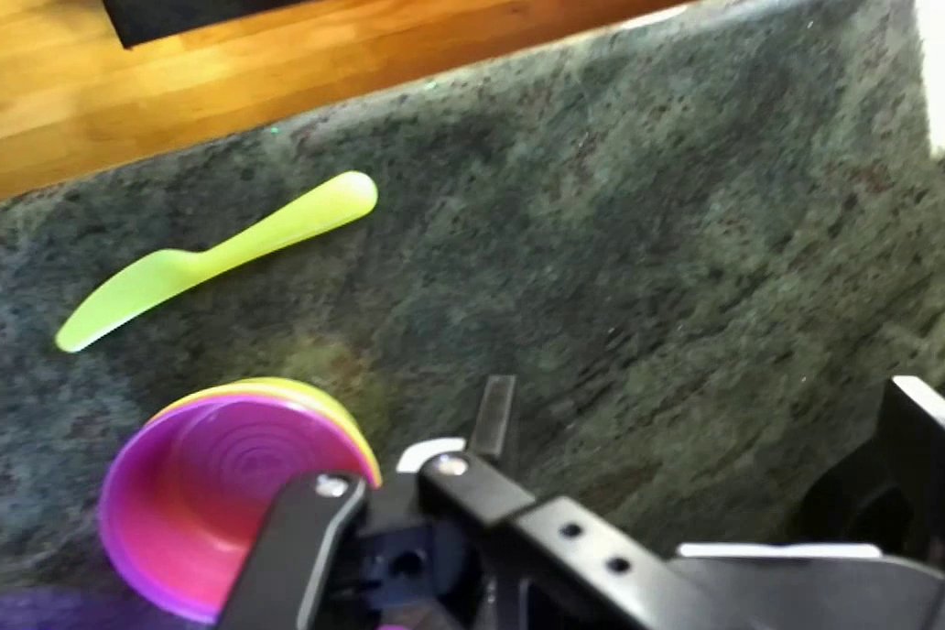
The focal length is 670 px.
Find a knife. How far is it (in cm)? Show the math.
Pixel: (206, 265)
Endpoints: (60, 328), (373, 180)
Size in pixels = √((373 − 60)² + (328 − 180)²) = 346 px
Actual size ≈ 16.9 cm
Depth = focal length × actual size ÷ size in pixels = 670 × 16.9 ÷ 346 = 32.7 cm
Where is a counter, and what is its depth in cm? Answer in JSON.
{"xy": [692, 228], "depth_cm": 38.8}
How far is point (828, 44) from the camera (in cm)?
37.7
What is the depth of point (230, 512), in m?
0.355
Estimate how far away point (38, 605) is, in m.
0.368
